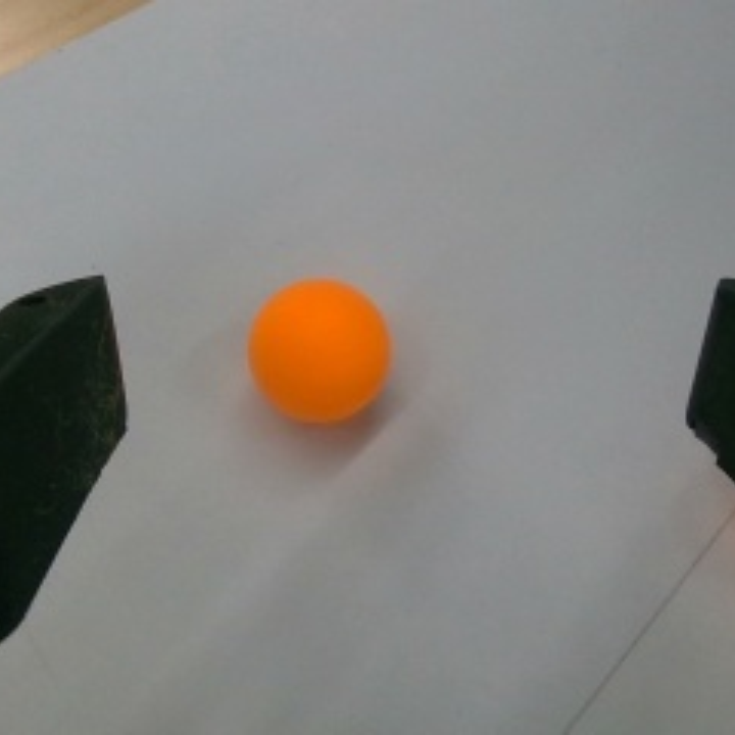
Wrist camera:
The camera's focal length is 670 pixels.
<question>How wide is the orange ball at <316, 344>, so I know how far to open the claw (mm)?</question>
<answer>37 millimetres.</answer>
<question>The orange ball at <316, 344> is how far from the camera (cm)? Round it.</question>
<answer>17 centimetres.</answer>
